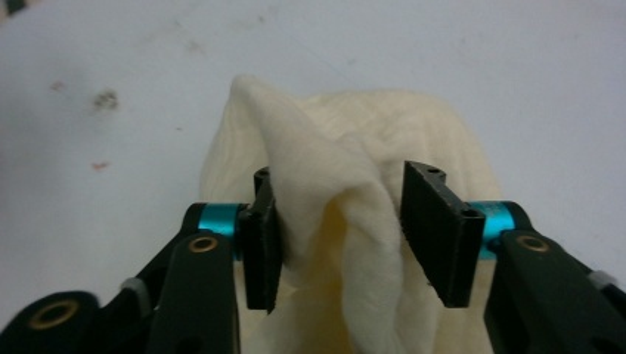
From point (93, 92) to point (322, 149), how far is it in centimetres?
21.3

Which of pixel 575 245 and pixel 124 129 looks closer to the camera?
pixel 575 245

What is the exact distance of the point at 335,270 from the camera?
96 mm

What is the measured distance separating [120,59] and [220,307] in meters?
0.252

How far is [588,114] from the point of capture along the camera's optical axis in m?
0.157

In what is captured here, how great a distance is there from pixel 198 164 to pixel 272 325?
0.341ft

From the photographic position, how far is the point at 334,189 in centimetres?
8.8

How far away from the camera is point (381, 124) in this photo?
0.543 feet

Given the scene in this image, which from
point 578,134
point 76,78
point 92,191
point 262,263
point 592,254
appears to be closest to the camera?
point 262,263

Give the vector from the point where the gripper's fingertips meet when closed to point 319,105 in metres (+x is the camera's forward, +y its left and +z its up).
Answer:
(0.071, 0.005, 0.050)

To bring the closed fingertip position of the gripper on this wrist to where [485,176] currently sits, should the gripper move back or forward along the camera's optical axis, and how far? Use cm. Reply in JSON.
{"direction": "forward", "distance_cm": 3.6}

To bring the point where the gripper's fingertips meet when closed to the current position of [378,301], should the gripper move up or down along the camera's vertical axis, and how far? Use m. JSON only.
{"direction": "down", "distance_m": 0.024}

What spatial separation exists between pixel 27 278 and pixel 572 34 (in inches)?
12.78

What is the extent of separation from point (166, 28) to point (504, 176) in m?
0.254

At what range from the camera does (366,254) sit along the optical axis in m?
0.084

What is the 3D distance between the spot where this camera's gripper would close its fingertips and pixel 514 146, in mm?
103

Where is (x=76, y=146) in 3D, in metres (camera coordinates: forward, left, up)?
(0.205, 0.152, 0.020)

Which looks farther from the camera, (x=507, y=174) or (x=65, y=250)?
(x=65, y=250)

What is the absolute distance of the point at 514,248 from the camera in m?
0.066

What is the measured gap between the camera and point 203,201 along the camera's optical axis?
0.555 ft

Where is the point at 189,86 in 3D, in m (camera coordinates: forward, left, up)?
(0.214, 0.082, 0.061)

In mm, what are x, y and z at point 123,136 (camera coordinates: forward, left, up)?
(202, 120, 26)

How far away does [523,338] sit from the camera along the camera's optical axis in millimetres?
61

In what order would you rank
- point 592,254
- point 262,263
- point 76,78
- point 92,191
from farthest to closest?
point 76,78 → point 92,191 → point 592,254 → point 262,263

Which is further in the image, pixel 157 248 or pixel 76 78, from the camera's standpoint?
pixel 76 78

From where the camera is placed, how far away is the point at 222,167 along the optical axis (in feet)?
0.565
